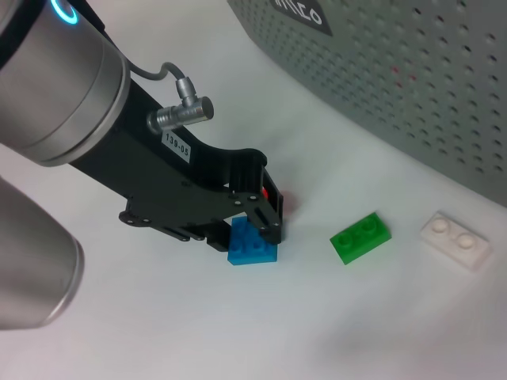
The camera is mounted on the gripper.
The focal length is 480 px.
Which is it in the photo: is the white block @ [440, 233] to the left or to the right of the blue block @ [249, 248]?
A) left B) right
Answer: B)
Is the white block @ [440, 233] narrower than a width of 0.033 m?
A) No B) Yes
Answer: B)
